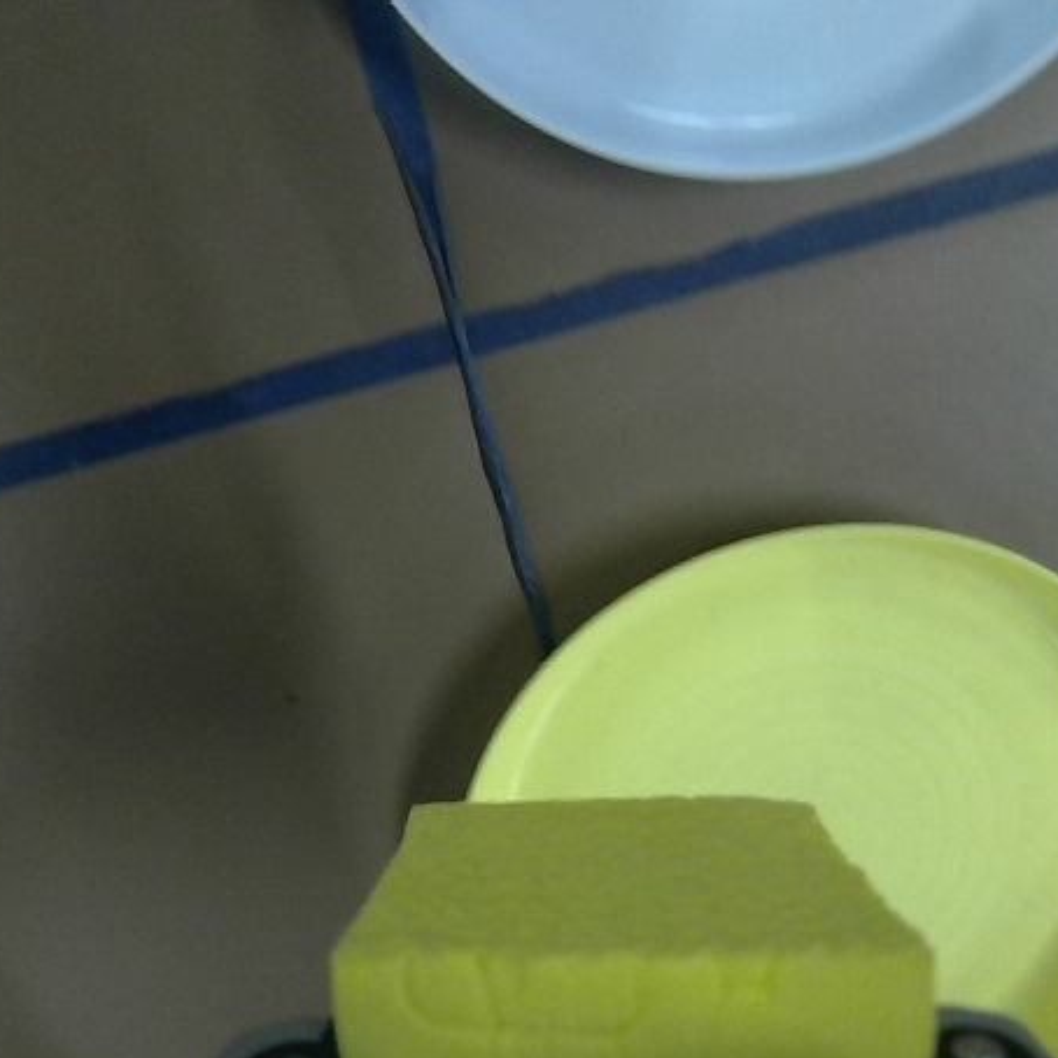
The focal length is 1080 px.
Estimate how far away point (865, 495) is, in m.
0.269
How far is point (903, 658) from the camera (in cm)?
27.8
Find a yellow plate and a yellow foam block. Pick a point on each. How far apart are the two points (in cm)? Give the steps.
Yellow plate: at (944, 723), depth ≈ 28.4 cm
Yellow foam block: at (630, 956), depth ≈ 10.6 cm
Offset across the image ≈ 9.9 cm
Depth offset = 28.4 − 10.6 = 17.8 cm
Total distance = √(offset across the image² + depth offset²) = √(9.9² + 17.8²) = 20.4 cm
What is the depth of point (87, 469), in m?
0.260
